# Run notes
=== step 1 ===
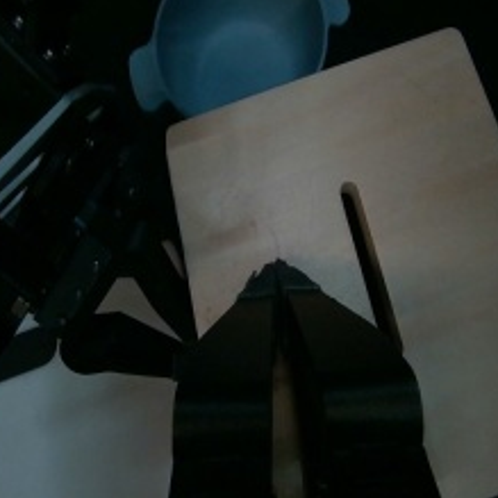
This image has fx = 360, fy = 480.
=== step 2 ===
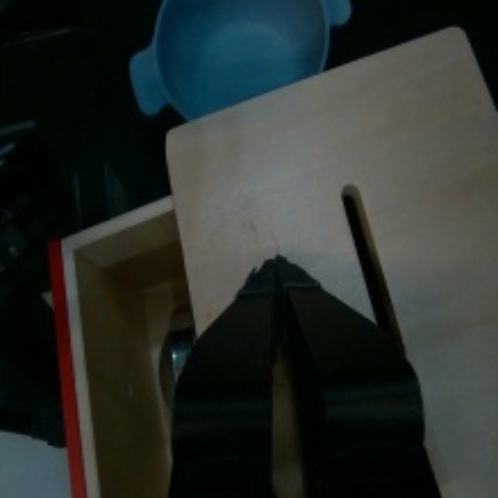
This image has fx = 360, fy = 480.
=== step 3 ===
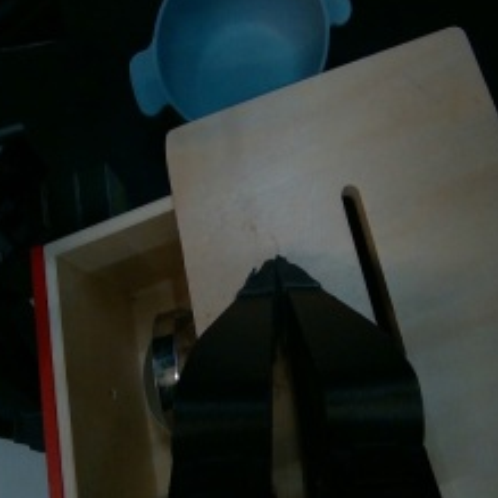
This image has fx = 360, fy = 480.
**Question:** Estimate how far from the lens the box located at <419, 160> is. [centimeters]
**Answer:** 14.5 cm

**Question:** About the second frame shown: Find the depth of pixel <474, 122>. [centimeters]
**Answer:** 14.6 cm

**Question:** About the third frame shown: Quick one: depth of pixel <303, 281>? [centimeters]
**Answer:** 11.9 cm

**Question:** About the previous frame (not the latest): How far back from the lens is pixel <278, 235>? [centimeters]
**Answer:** 14.2 cm

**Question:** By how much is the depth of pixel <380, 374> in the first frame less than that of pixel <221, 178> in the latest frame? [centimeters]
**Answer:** 7.2 cm

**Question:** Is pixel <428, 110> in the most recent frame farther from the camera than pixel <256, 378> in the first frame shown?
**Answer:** Yes

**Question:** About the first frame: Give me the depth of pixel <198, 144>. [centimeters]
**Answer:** 15.4 cm

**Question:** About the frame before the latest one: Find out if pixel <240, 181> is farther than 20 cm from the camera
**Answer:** No

